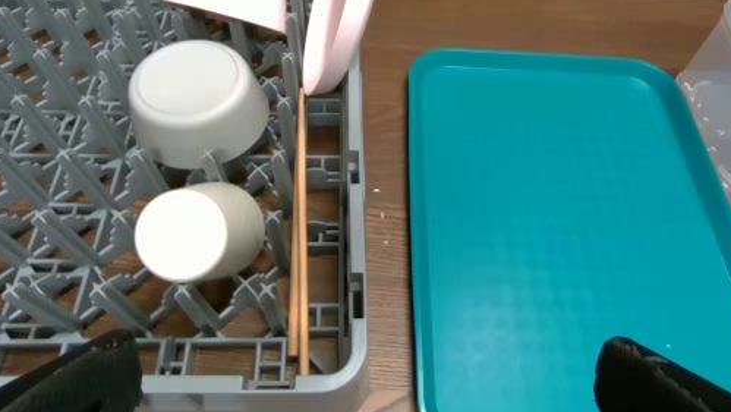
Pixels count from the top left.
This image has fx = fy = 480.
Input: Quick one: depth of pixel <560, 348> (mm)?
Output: 385 millimeters
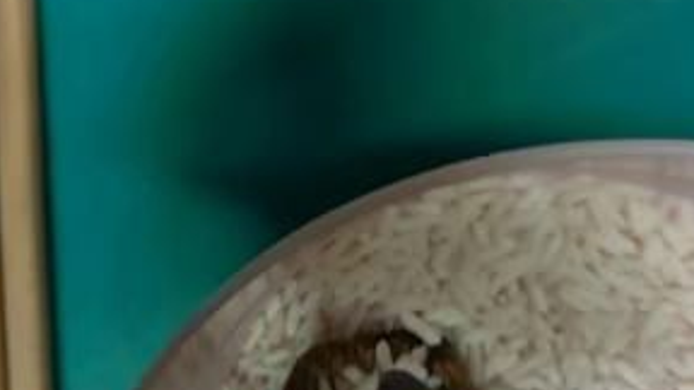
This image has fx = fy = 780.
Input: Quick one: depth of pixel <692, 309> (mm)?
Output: 121 millimeters
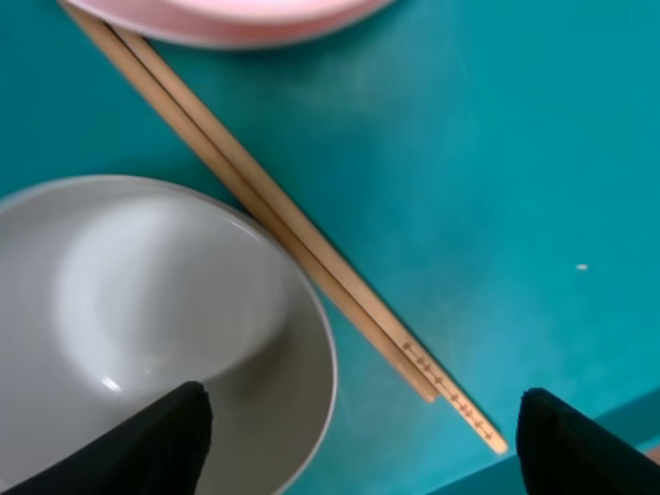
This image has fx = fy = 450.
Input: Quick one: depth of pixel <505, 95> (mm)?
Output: 165 millimeters
